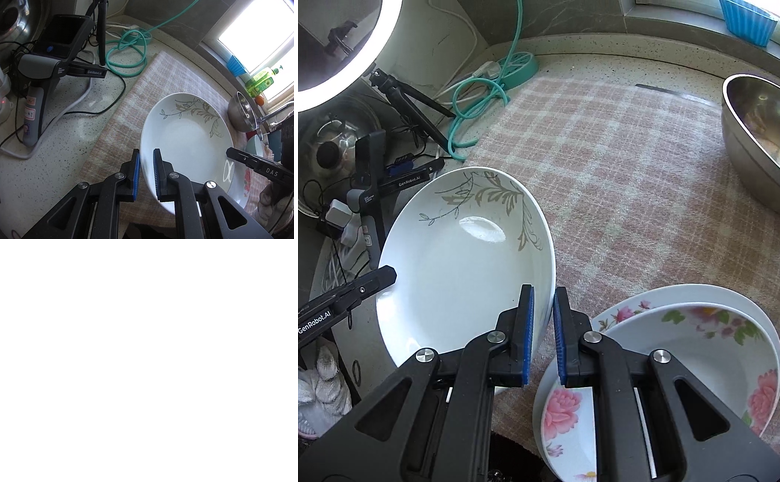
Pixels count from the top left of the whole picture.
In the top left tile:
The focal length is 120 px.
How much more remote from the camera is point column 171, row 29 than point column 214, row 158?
0.213 m.

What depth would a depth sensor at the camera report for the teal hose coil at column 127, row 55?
0.321 m.

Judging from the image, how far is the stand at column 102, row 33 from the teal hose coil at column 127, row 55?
0.125 m.

